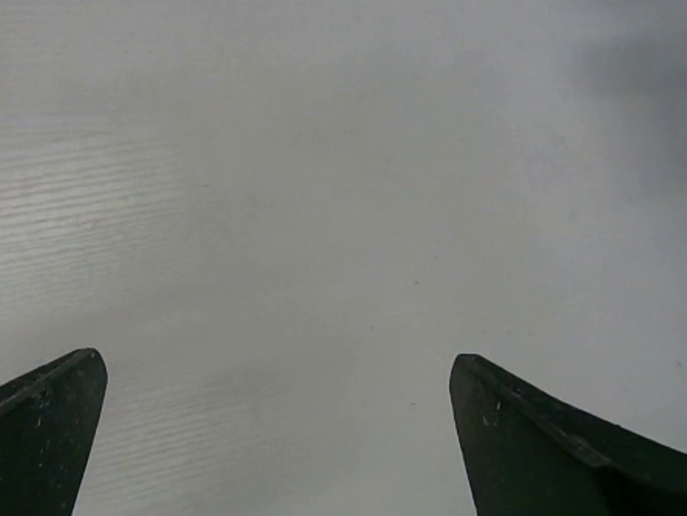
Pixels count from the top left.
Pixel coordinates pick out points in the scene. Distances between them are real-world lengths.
Distance between point (192,96) and point (334,74) please
It's about 0.082 m.
Measure how far point (104,206) and point (556,439) are from each other.
Looks like 0.256 m.
Which is farther out, point (556,439) or point (192,84)?
Point (192,84), it's more distant.
